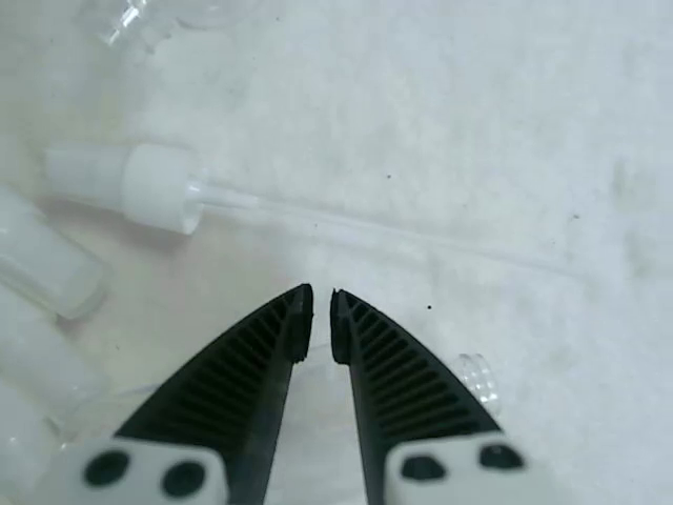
In camera coordinates, pixel <294, 96> has a depth of 166 mm.
The camera sees pixel <29, 214> at a depth of 148 mm.
From where the picture was taken, pixel <209, 309> is about 167 mm away.
Seen from the camera, pixel <563, 335> lies at a depth of 171 mm.
A straight line from pixel <294, 96> to pixel <546, 315> would be 118 mm long.
